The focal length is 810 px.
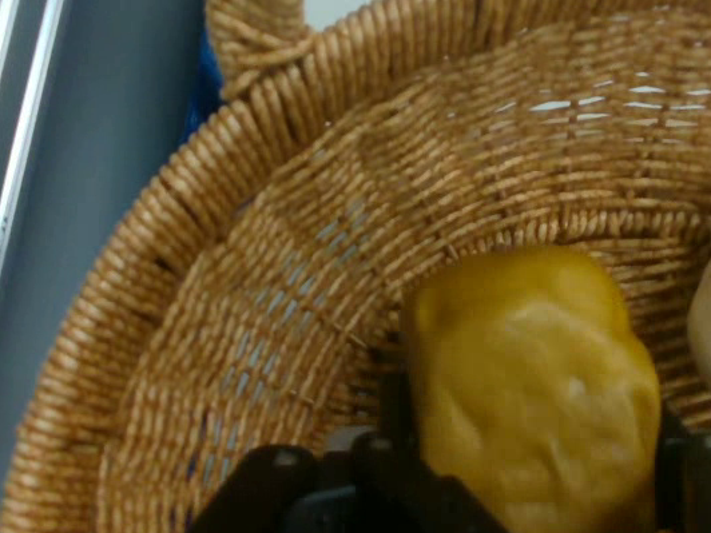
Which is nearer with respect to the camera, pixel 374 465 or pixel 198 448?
pixel 374 465

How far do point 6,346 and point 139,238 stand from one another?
24.4 cm

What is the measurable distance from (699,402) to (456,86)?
0.331 feet

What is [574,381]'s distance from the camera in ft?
0.49

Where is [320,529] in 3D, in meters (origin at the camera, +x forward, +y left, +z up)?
(0.132, 0.006, -0.043)

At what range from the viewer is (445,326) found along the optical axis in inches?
6.33

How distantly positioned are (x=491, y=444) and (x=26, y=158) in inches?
11.59

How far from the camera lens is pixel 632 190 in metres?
0.20

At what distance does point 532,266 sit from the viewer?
0.16 m

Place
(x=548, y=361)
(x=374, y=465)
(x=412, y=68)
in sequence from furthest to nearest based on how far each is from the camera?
(x=412, y=68)
(x=548, y=361)
(x=374, y=465)

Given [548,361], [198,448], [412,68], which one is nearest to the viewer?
[548,361]

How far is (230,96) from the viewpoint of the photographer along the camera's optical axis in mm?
161

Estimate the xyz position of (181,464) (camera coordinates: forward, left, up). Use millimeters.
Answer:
(192, 41, -46)

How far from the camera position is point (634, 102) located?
0.625ft

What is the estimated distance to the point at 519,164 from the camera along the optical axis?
200 millimetres

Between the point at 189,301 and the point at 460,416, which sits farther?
the point at 189,301

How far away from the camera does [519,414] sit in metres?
0.15

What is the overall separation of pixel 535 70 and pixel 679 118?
0.129 feet

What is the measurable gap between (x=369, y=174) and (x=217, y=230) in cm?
3.9

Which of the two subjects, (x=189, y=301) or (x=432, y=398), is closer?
(x=432, y=398)

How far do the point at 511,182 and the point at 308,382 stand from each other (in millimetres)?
73

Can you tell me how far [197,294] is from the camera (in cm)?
18.2

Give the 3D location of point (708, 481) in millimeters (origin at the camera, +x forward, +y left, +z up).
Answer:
(117, -51, -31)
